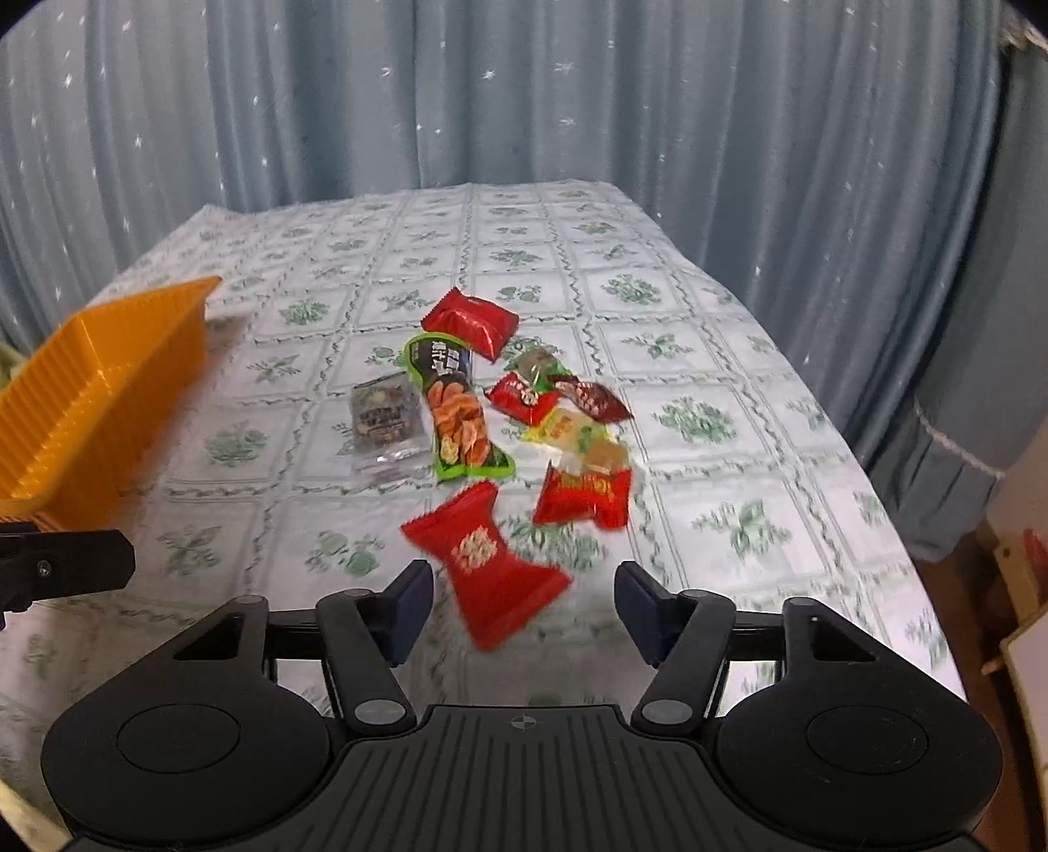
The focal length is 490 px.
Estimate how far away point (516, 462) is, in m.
0.277
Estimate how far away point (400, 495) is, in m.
0.261
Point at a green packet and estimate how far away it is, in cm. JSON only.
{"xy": [438, 359], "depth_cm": 30.7}
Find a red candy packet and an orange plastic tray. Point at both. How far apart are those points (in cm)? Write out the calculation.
Red candy packet: at (500, 590), depth ≈ 19.8 cm
Orange plastic tray: at (111, 415), depth ≈ 22.4 cm
Difference across the image ≈ 26.0 cm
Depth difference = 22.4 − 19.8 = 2.6 cm
Straight-line distance = √(difference across the image² + depth difference²) = √(26.0² + 2.6²) = 26.1 cm
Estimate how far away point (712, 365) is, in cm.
34.8
